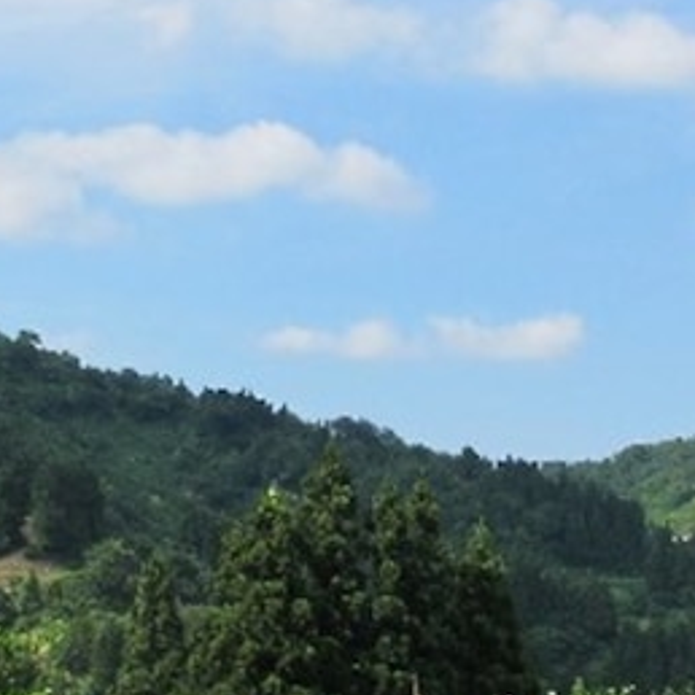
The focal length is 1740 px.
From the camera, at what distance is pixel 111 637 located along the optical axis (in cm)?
7935

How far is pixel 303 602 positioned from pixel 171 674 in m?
18.5

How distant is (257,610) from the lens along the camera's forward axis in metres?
33.8

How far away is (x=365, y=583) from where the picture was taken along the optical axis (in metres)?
35.1

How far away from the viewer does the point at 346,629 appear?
113 ft

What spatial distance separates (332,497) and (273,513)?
1927mm

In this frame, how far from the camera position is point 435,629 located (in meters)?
35.3

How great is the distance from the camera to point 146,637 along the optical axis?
55.5 m

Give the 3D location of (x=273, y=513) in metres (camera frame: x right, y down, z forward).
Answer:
(-1.48, 3.31, 34.45)

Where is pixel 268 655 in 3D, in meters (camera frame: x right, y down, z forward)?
(-1.54, 5.97, 33.50)

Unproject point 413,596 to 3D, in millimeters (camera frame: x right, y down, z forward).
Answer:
(1324, 5091, 35533)

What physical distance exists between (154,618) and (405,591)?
21835 mm

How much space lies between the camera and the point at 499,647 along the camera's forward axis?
37.7m

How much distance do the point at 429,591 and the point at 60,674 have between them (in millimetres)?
13548

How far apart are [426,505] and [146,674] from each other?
1956cm

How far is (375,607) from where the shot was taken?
34692 millimetres

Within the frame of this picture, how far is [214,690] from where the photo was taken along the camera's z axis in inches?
1301

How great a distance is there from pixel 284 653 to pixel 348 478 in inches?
196
